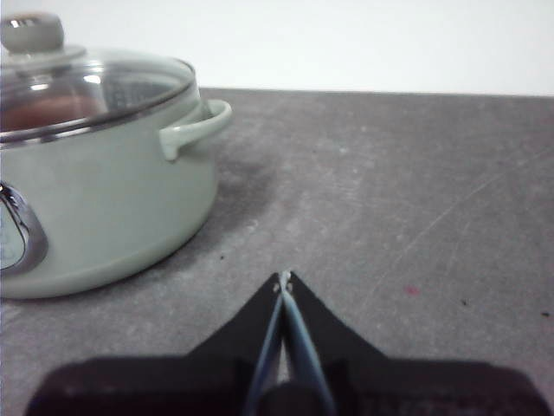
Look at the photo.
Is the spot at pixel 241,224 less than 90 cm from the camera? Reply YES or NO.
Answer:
YES
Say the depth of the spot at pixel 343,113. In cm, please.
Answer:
64.6 cm
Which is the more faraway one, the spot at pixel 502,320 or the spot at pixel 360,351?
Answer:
the spot at pixel 502,320
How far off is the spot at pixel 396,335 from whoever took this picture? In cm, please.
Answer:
26.5 cm
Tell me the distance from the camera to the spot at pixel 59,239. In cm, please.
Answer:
25.9 cm
